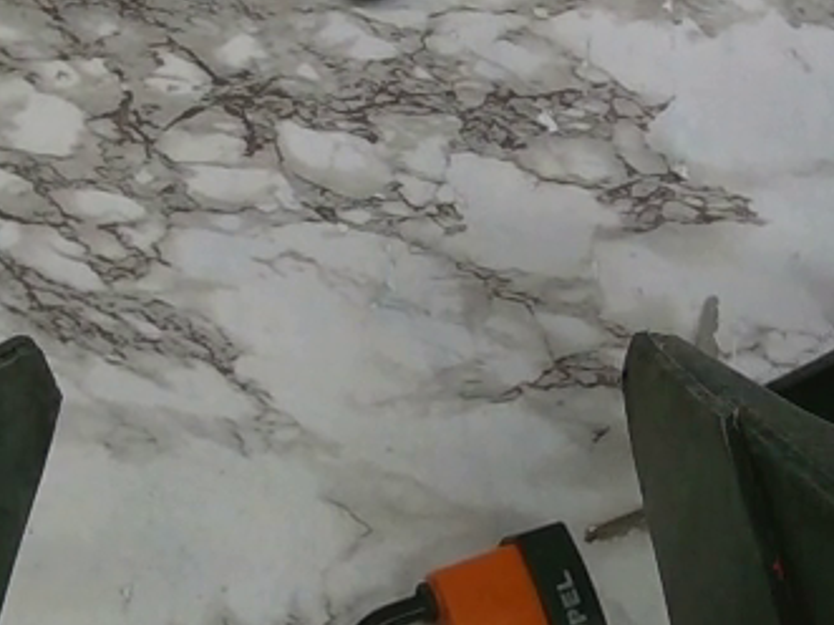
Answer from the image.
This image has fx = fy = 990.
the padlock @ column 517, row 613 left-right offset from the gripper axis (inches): 1.7 right
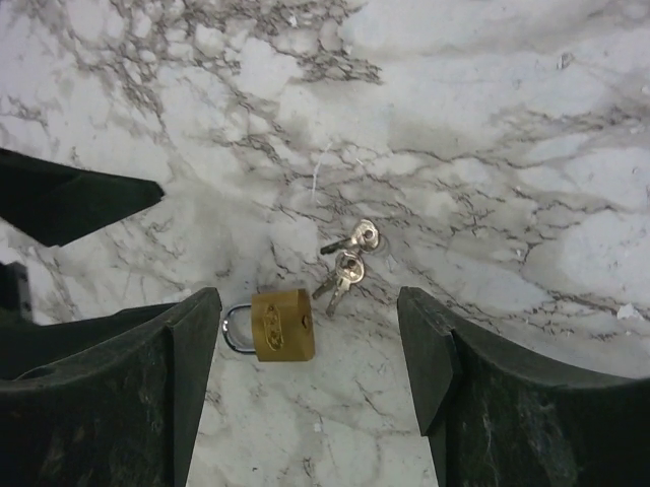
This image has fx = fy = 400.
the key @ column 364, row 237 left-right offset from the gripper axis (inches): 1.3 right
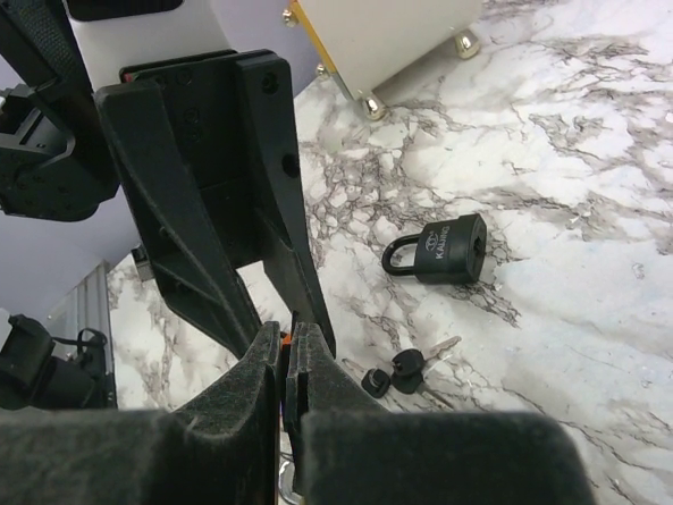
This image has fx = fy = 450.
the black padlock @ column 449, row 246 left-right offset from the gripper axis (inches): 4.6 right
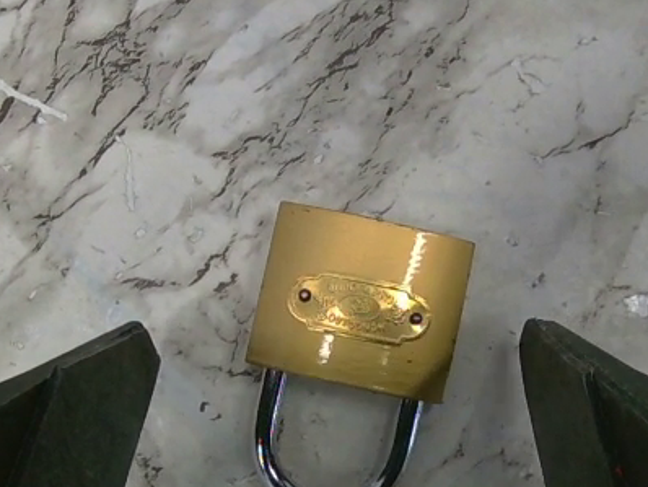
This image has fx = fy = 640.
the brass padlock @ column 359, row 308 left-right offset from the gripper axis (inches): 0.2 right
